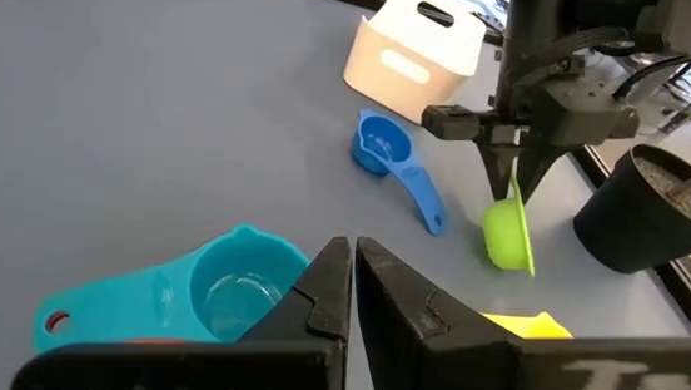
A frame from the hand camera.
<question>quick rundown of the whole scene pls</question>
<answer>A grey table holds several colourful plastic scoops, a pale basket and a black pot. A black robot gripper at the upper right is over a green scoop, and another pair of dark jaws sticks up from the bottom edge.</answer>
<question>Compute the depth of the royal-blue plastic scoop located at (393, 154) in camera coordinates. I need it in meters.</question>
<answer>0.414</answer>
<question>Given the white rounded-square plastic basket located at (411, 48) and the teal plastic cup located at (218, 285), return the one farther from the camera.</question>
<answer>white rounded-square plastic basket</answer>
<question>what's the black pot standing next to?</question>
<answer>the green scoop</answer>
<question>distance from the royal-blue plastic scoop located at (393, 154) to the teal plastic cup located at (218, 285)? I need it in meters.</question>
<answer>0.234</answer>
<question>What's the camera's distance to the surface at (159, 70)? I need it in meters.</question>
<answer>0.387</answer>
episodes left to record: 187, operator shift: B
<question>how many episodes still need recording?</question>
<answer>There are 187 episodes left to record.</answer>
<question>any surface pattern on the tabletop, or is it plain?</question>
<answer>The tabletop is plain grey with no obvious pattern.</answer>
